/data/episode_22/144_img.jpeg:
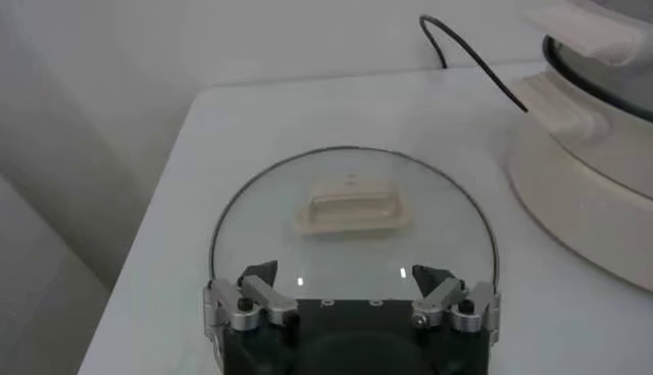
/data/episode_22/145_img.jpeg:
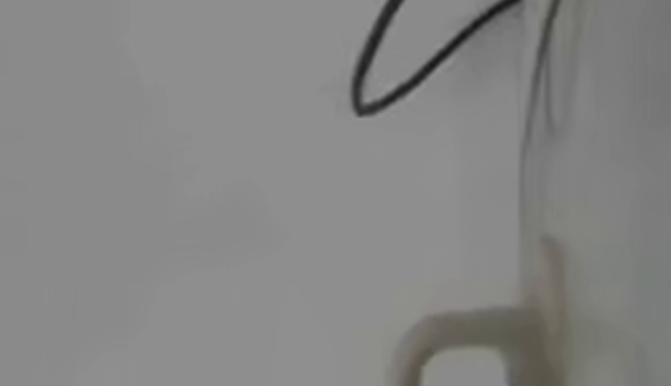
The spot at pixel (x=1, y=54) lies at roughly 22.1 in from the camera.
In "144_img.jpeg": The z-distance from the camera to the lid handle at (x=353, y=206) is 12.4 in.
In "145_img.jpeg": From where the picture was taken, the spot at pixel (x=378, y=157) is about 22.1 in away.
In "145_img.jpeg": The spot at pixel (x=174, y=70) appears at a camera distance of 22.2 in.
